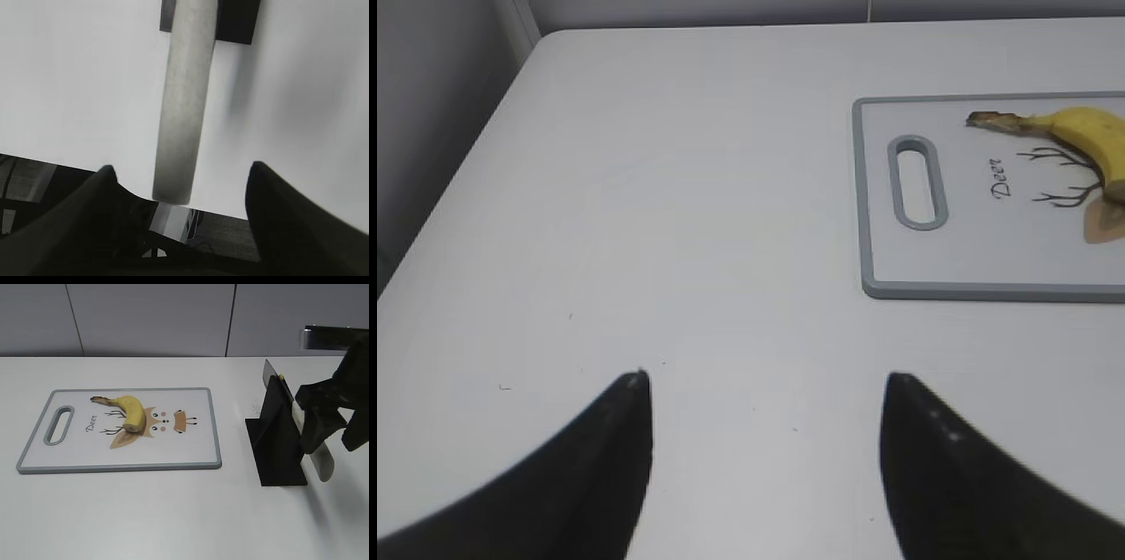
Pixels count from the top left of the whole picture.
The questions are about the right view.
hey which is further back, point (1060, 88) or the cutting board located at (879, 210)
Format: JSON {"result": "point (1060, 88)"}
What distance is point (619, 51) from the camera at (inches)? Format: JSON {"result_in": 26.4}
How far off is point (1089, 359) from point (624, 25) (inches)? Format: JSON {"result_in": 24.0}
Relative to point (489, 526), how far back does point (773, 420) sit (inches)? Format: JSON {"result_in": 11.5}
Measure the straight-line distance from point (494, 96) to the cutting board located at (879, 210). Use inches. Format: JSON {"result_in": 19.2}
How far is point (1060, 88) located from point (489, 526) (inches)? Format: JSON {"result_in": 23.9}
